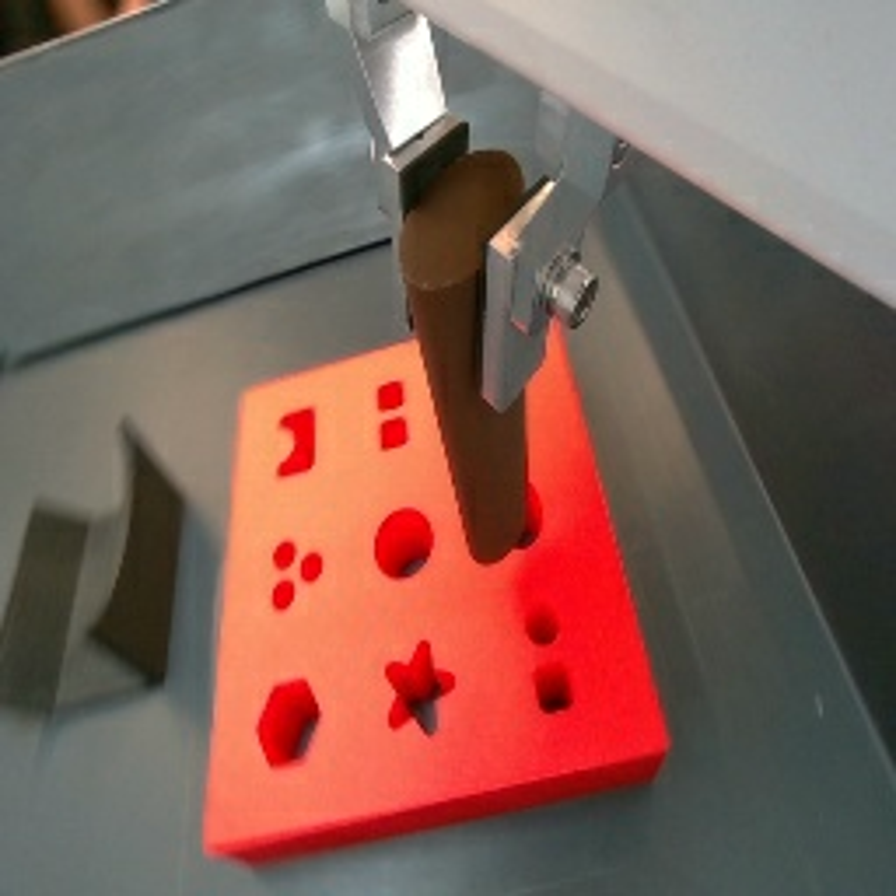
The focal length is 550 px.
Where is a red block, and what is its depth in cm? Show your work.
Position in the image: (376, 680)
Edges: (222, 626), (612, 544)
Span in pixels = √((612 − 222)² + (626 − 544)²) = 399 px
True span ≈ 22.6 cm
Distance from the camera = focal length × true span / span in pixels = 550 × 22.6 / 399 = 31.2 cm
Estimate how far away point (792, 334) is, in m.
0.32
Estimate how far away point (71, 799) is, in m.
0.34
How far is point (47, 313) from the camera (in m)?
0.54
